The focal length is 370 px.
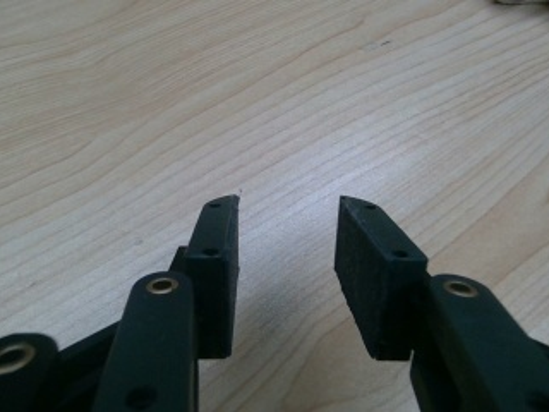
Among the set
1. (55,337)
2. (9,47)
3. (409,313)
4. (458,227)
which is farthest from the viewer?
(9,47)

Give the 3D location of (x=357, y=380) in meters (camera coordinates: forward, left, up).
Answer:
(0.113, -0.025, -0.052)

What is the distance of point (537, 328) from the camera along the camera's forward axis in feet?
0.41

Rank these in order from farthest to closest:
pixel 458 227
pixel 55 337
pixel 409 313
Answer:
pixel 458 227 → pixel 55 337 → pixel 409 313

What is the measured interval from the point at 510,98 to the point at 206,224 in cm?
16.7

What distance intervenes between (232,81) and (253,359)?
4.93 inches

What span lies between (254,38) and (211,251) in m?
0.15

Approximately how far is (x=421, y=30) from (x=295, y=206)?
13.4 cm

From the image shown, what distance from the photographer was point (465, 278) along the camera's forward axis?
0.07 metres

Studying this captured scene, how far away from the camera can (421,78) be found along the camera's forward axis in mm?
184

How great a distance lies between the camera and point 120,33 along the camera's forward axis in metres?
0.19

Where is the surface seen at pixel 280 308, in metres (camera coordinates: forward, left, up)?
(0.123, -0.002, -0.034)

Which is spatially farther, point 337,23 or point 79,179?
point 337,23

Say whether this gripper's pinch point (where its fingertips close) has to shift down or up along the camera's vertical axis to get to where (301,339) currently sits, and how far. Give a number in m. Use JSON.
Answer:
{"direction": "down", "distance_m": 0.036}

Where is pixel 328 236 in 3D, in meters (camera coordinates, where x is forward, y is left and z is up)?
(0.138, -0.019, -0.011)

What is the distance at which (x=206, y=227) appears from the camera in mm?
84

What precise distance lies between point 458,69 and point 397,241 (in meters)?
0.15

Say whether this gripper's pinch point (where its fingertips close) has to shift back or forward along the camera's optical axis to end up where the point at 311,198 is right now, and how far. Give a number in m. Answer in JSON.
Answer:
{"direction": "forward", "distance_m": 0.033}

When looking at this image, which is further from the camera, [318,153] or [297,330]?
[318,153]

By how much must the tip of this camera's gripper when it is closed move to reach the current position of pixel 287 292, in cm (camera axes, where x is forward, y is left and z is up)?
(1.3, -0.1, -2.3)

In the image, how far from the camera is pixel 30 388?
4.8 centimetres

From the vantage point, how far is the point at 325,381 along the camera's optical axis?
11.2cm

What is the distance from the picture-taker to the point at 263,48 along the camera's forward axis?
19.1 centimetres

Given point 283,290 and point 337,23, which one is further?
point 337,23

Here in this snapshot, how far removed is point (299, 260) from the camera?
0.433ft

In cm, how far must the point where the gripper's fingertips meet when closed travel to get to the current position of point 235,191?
3.9
